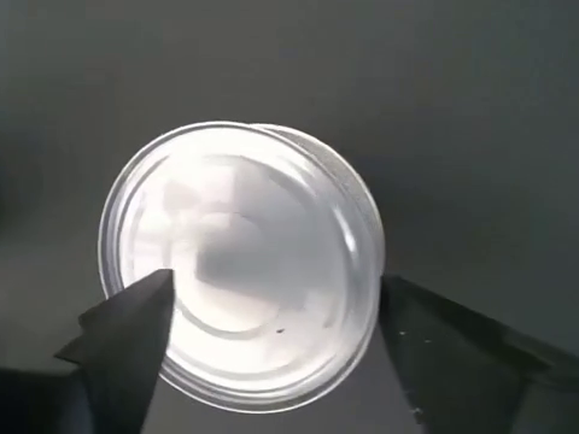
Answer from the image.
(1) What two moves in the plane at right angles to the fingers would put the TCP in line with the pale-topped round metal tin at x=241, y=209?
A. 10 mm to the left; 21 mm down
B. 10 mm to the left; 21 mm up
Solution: B. 10 mm to the left; 21 mm up
